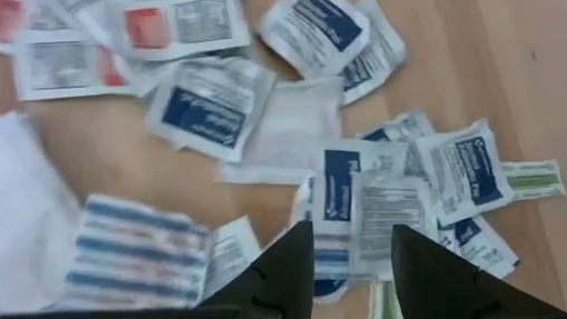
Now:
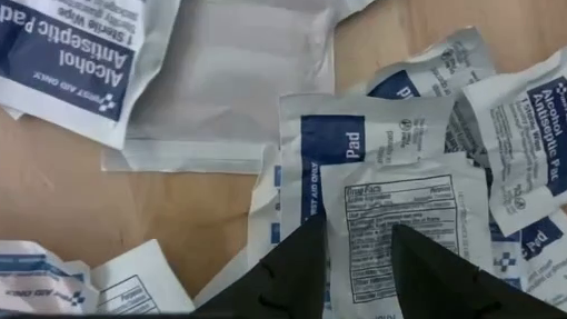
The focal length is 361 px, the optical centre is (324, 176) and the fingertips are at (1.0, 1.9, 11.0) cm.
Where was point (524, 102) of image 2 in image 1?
[452, 149]
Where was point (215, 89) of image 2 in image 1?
[279, 138]
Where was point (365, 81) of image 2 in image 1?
[359, 136]
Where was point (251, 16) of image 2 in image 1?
[298, 102]
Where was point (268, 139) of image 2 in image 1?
[305, 167]
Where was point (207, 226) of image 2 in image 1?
[271, 212]
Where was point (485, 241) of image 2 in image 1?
[435, 230]
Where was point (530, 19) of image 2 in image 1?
[462, 103]
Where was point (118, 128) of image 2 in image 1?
[233, 152]
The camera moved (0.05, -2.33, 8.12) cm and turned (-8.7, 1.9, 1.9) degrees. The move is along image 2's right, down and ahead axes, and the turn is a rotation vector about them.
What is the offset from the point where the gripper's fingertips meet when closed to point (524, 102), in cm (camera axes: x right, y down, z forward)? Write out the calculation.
In image 1: (452, 149)
Lens distortion: small
With the camera's turn undone = (452, 149) rotated by (8.7, -1.9, -1.9) degrees = (440, 89)
Disparity in x = 440 - 524 = -84 px
Pixels from centre = 440 - 324 = 116 px
Depth = (focal length · move right - pixels from centre · move ahead) / disparity = (361 · 0.05 - 116 · 8.12) / (-84) = (18.05 - 941.92) / (-84) = -923.87 / (-84) = 11.0 cm
Right of the camera = (x - centre x) · depth / focal length = (524 - 324) · 11.0 / 361 = 6.1 cm
Down from the camera = (y - centre y) · depth / focal length = (102 - 176) · 11.0 / 361 = -2.3 cm
Offset = (right, down, depth) - fingertips = (6.1, -2.3, 11.0) - (1.0, 1.9, 11.0) = (5.1, -4.2, 0.0) cm
Would the fingertips close on that exact spot? no
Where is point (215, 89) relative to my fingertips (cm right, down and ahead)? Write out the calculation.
In image 1: (279, 138)
Lens distortion: small
With the camera's turn undone = (279, 138) rotated by (8.7, -1.9, -1.9) degrees = (263, 83)
Disparity in x = 263 - 215 = 48 px
Pixels from centre = 263 - 324 = -61 px
Depth = (focal length · move right - pixels from centre · move ahead) / disparity = (361 · 0.05 - (-61) · 8.12) / 48 = (18.05 - (-495.32)) / 48 = 513.37 / 48 = 10.7 cm
Right of the camera = (x - centre x) · depth / focal length = (215 - 324) · 10.7 / 361 = -3.2 cm
Down from the camera = (y - centre y) · depth / focal length = (89 - 176) · 10.7 / 361 = -2.6 cm
Offset = (right, down, depth) - fingertips = (-3.2, -2.6, 10.7) - (1.0, 1.9, 11.0) = (-4.2, -4.5, -0.3) cm
Would the fingertips close on that exact spot? no
